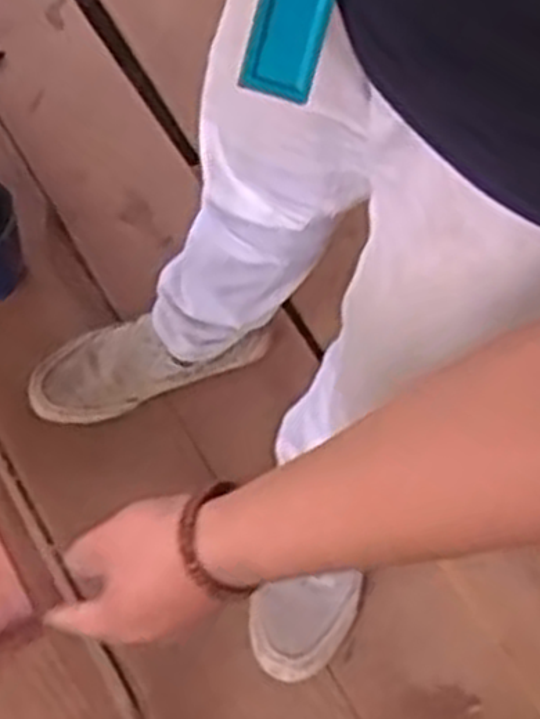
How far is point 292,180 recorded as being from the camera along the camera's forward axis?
2.715ft

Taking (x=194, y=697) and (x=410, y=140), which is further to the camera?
(x=194, y=697)

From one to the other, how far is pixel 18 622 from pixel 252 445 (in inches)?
24.00

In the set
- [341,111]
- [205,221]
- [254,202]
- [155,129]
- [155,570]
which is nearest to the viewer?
[155,570]

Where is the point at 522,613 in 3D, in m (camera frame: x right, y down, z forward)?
(0.272, 0.274, 1.168)

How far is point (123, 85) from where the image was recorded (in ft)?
4.806

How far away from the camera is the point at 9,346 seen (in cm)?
127.2

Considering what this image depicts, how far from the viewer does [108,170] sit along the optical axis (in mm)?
1395

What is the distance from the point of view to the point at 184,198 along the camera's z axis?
55.22 inches

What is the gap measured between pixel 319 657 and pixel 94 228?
596mm

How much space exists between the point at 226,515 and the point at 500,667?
726 millimetres

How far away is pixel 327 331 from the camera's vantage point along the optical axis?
1281 millimetres

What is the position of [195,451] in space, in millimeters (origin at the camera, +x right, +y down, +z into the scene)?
(-86, 106, 1235)

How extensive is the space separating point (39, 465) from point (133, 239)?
1.044 feet

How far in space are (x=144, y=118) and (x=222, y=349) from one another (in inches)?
17.03

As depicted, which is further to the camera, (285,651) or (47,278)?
(47,278)

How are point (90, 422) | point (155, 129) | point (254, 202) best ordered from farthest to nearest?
point (155, 129)
point (90, 422)
point (254, 202)

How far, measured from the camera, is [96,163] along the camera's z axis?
4.593 ft

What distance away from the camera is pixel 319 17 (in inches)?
23.47

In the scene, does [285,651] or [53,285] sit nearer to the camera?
[285,651]

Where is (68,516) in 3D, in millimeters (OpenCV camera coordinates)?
(-226, 176, 1195)

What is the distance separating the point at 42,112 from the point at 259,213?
2.146 feet

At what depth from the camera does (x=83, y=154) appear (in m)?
1.406
